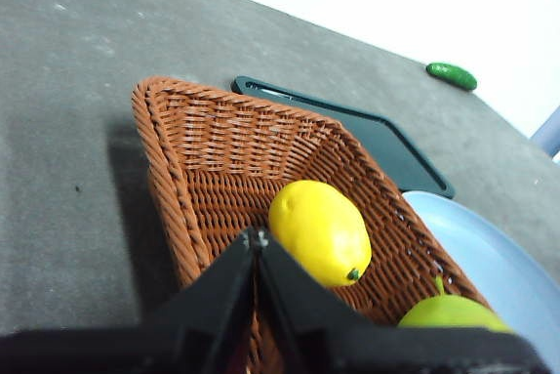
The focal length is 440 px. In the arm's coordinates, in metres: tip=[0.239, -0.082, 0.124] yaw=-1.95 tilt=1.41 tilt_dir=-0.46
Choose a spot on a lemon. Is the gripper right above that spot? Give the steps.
Lemon: pixel (321, 230)
Where the gripper would land: below the image
Offset right in the image ≈ 0.067 m
Offset up in the image ≈ 0.094 m
Image right, in the arm's axes = (cos(yaw), sin(yaw)) = (cos(-1.95), sin(-1.95)) = (-0.370, -0.929)
Image up, in the arm's axes = (-sin(yaw), cos(yaw)) = (0.929, -0.370)
Move = offset right × image right + offset up × image up = 0.067 × (-0.370, -0.929) + 0.094 × (0.929, -0.370) = (0.063, -0.097) m
New position = tip + move = (0.239, -0.082) + (0.063, -0.097) = (0.302, -0.179) m
Length of the move = √(0.063² + (-0.097)²) = 0.116 m
Lined up (within 0.02 m)? 0.116 ≥ 0.02, so no
